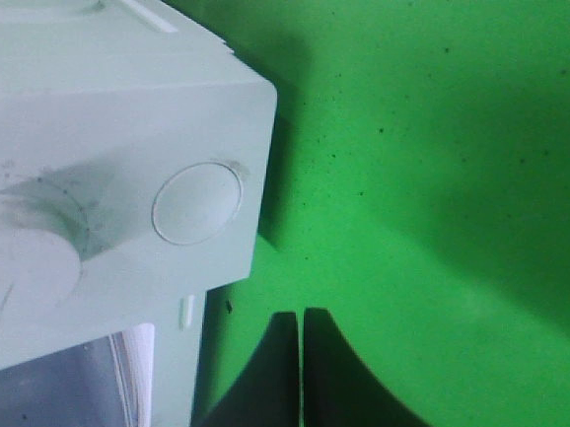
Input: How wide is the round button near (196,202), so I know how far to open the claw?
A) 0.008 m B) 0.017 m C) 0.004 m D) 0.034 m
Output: D
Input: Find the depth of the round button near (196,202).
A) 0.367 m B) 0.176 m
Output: B
